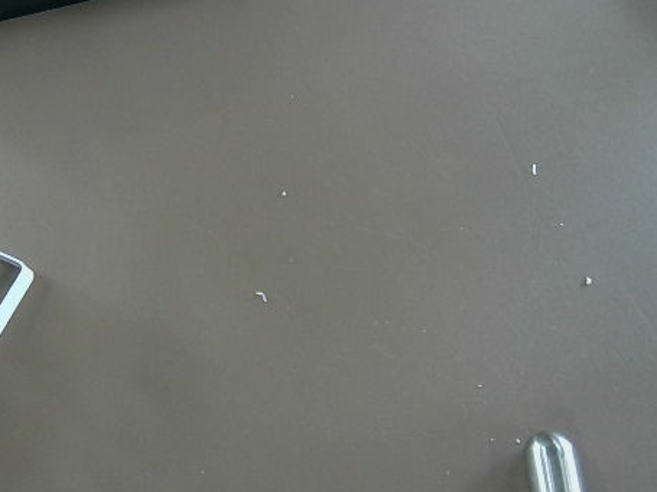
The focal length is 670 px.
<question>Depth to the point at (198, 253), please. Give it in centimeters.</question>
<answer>Roughly 37.4 centimeters from the viewpoint.</answer>
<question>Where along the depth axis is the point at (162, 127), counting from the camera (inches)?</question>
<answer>I'd say 15.9 inches.</answer>
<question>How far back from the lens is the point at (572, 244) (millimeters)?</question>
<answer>The camera is 386 millimeters from the point at (572, 244).</answer>
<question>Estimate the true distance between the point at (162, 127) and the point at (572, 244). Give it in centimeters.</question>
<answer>Approximately 24.8 centimeters.</answer>
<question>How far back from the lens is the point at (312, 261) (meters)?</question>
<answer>0.375 meters from the camera.</answer>
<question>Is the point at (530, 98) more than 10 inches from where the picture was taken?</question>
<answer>yes</answer>
